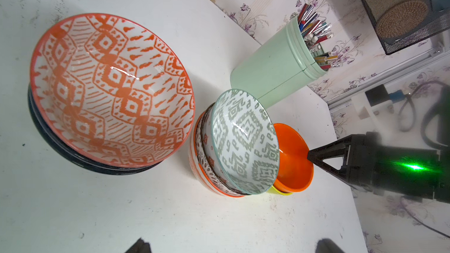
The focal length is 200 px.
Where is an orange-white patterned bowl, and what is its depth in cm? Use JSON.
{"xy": [113, 91], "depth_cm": 19.3}
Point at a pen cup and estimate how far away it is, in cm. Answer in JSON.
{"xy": [281, 68], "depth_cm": 32.9}
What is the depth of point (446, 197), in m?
0.21
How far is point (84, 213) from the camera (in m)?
0.18
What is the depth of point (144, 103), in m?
0.21
